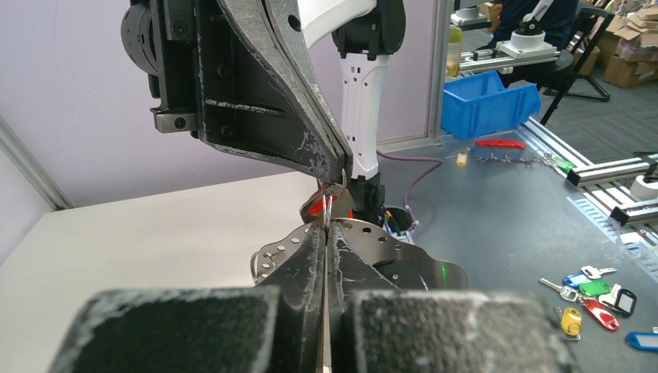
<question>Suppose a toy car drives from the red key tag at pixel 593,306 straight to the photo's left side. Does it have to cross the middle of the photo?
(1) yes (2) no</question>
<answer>1</answer>
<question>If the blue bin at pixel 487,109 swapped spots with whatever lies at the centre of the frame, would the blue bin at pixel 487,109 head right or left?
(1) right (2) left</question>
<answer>2</answer>
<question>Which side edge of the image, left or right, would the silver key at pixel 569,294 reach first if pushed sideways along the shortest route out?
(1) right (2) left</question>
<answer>1</answer>
